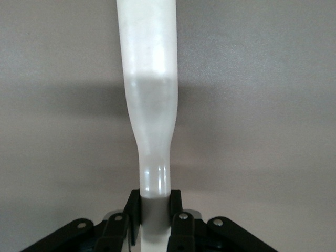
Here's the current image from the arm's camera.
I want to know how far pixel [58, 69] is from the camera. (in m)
0.186 m
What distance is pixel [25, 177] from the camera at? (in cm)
21.5 cm
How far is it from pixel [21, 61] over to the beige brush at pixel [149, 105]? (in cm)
14.3 cm
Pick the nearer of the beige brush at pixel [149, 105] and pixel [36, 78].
the beige brush at pixel [149, 105]
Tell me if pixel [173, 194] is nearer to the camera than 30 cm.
yes
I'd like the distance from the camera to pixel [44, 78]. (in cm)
18.8 cm
